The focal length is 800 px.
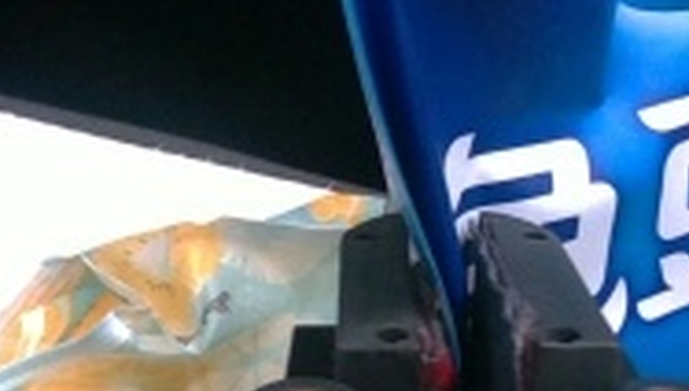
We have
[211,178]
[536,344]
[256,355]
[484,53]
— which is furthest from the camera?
[211,178]

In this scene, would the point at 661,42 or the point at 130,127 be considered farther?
the point at 130,127

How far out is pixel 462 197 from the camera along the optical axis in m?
0.103

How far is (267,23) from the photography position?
1170 mm

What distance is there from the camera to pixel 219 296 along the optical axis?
0.228m

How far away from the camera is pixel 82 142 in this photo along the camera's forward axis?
1.266ft

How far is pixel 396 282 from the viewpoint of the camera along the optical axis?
0.092 m

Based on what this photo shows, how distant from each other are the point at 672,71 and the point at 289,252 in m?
0.155

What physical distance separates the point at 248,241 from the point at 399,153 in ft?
0.515

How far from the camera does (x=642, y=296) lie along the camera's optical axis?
121 millimetres

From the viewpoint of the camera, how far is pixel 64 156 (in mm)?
375

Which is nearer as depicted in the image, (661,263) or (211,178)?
(661,263)

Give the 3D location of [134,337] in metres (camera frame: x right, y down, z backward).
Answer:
(-0.054, 0.037, -0.207)

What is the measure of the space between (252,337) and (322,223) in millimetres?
58

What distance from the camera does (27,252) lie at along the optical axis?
31.7cm

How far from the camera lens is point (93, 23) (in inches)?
49.70

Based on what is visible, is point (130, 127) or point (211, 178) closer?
point (211, 178)

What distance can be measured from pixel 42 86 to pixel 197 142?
0.277 m

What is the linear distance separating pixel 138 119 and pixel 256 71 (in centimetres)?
25.4

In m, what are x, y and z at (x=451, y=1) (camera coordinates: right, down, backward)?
(0.012, -0.022, -0.093)

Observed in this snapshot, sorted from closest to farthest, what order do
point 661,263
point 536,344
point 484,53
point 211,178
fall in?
point 536,344
point 484,53
point 661,263
point 211,178

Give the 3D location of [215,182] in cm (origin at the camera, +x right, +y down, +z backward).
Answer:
(-5.9, -0.5, -37.2)

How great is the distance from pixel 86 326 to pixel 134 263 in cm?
2.7
